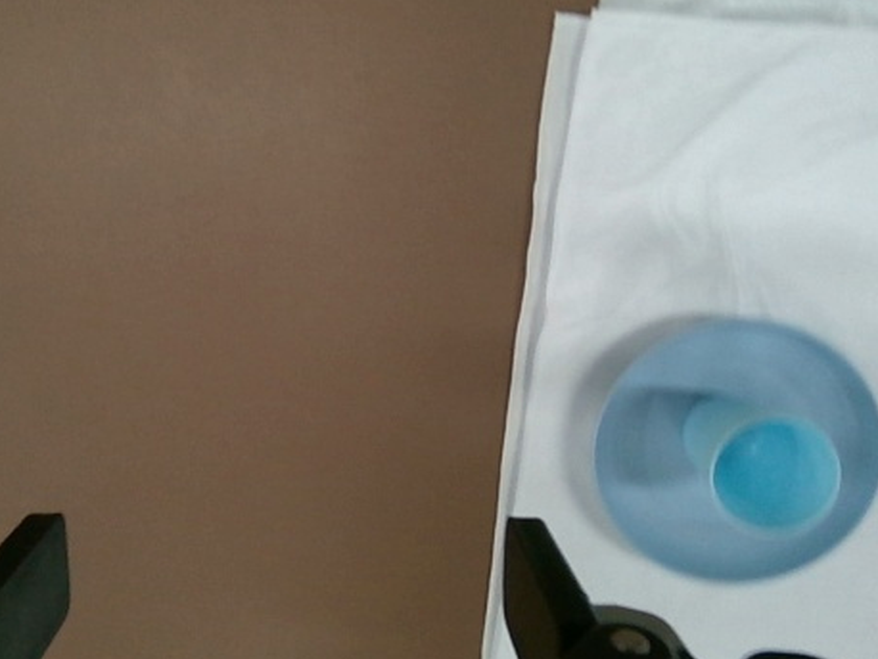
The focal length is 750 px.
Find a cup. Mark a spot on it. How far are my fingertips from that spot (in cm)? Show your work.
Where the fingertips would meet: at (285, 561), depth: about 16.4 cm
Cup: at (773, 470), depth: about 49.9 cm
Ahead = object depth - fingertip depth = 49.9 - 16.4 = 33.5 cm
Right of the fingertips: about 30.9 cm
Down from the fingertips: about 6.7 cm
Distance = sqrt(ahead^2 + right^2 + down^2) = sqrt(33.5^2 + 30.9^2 + 6.7^2) = 46.1 cm
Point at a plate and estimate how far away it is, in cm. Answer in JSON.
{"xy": [652, 466], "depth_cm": 54.9}
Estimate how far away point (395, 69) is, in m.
0.540
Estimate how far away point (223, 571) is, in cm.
60.8
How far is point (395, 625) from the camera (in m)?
0.597
